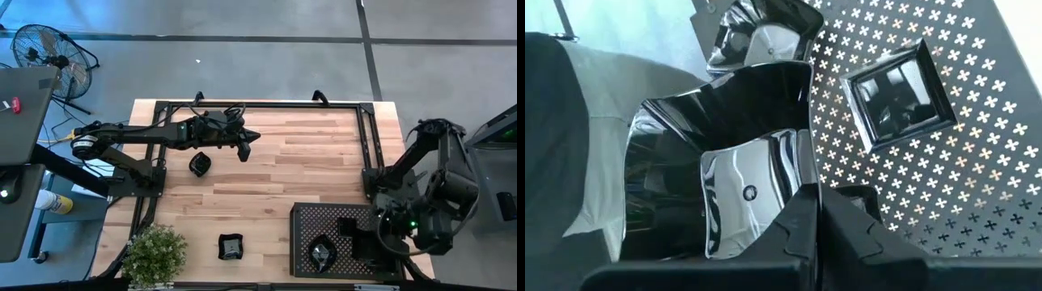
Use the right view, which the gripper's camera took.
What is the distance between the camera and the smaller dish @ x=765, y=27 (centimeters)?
24.7 cm
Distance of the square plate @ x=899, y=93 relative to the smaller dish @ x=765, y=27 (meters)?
0.122 m
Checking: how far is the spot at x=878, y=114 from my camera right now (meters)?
0.218 m
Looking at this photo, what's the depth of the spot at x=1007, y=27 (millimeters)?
188 mm
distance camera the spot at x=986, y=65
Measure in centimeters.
19.3 cm
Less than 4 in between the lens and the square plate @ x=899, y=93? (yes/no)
no
